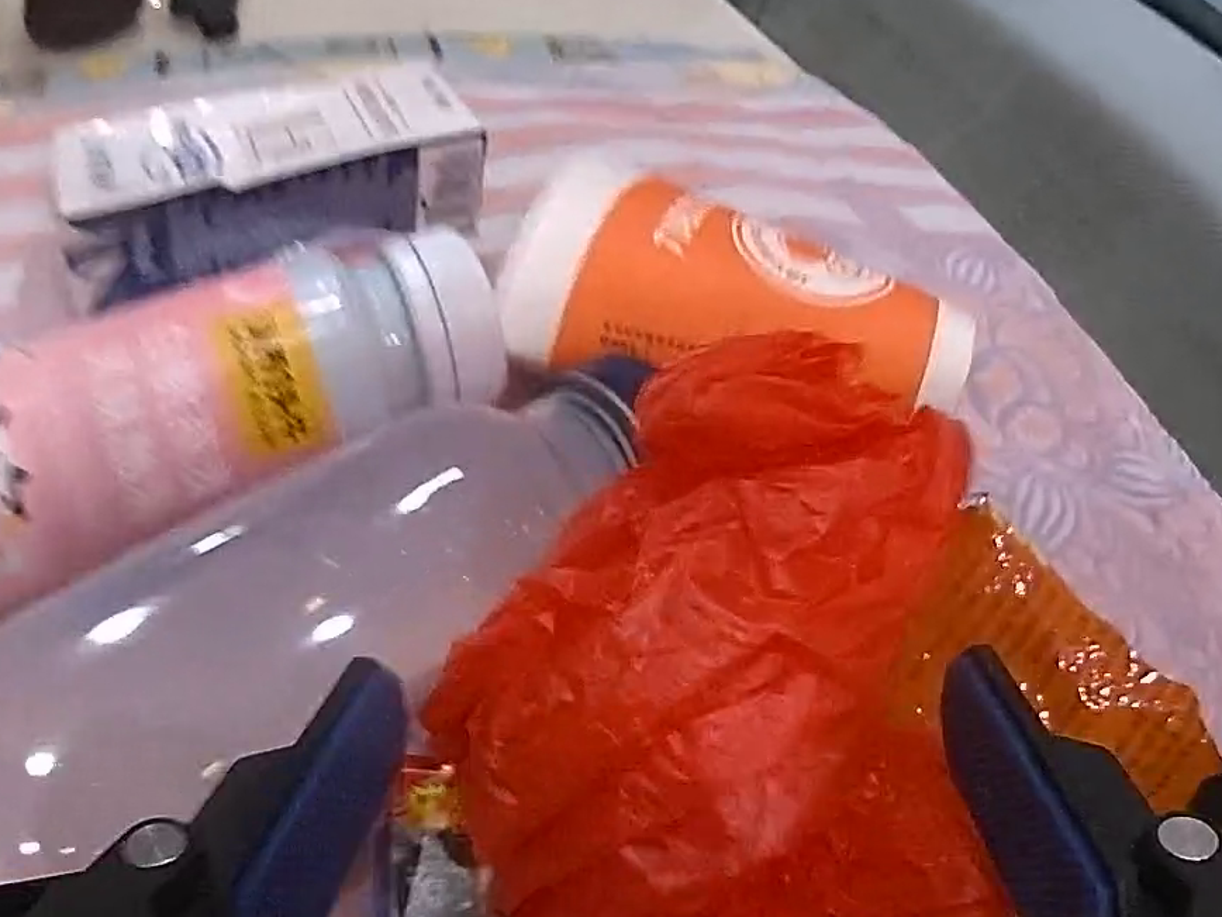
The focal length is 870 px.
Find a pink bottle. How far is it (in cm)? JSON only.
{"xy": [45, 468], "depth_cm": 12.3}
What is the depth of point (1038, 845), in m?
0.079
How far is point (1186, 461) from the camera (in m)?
0.294
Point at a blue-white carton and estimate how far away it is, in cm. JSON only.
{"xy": [256, 172], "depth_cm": 21.8}
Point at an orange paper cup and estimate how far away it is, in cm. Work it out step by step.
Location: (735, 285)
Edges: (506, 254), (948, 303)
Apparent size = sqrt((948 - 506)^2 + (303 - 254)^2) = 445 px
True size ≈ 11.4 cm
Distance = focal length * true size / apparent size = 870 * 11.4 / 445 = 22.3 cm
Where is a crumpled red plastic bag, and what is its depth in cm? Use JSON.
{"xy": [721, 752], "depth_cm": 9.1}
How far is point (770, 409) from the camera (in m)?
0.111
